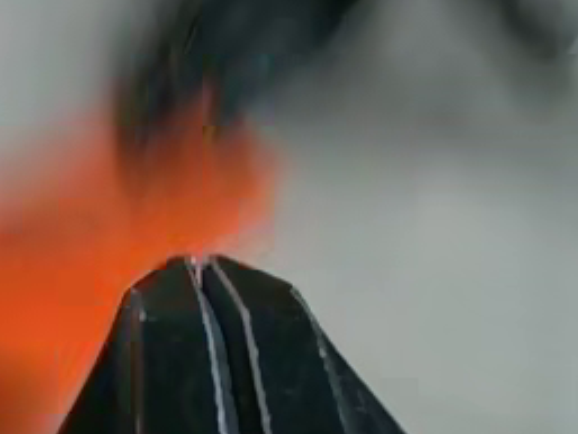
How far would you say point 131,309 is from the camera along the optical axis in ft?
0.257

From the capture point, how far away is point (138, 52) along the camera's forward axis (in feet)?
0.588

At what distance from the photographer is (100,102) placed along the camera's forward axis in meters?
0.169

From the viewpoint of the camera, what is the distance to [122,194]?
0.519 ft

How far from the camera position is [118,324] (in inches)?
3.09

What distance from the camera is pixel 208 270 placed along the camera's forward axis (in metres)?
0.087

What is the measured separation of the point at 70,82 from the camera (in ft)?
0.551

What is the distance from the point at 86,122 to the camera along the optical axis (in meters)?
0.165

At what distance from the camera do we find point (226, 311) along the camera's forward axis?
0.258ft
